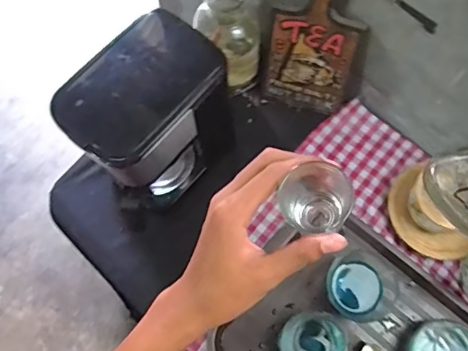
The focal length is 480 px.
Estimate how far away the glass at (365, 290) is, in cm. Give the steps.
Edge pixels: (325, 286), (398, 286)
True size ≈ 10.4 cm
Size in pixels = 398 − 325 = 73 px
Depth = focal length × true size ÷ size in pixels = 480 × 10.4 ÷ 73 = 68.4 cm
